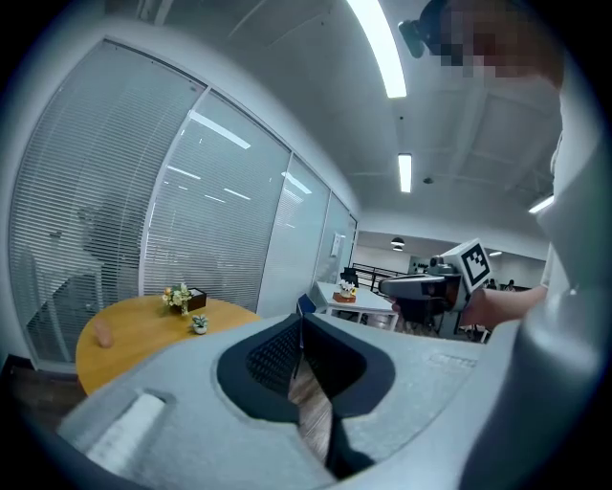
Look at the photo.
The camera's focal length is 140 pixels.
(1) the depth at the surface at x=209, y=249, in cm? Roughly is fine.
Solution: 107 cm
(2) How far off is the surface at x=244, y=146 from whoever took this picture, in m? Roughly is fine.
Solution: 1.15 m
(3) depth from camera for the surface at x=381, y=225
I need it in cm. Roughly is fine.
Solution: 424 cm
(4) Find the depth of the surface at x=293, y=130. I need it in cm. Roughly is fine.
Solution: 164 cm
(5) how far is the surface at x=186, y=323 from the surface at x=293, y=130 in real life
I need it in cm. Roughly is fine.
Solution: 227 cm
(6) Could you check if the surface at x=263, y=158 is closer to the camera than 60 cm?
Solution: no
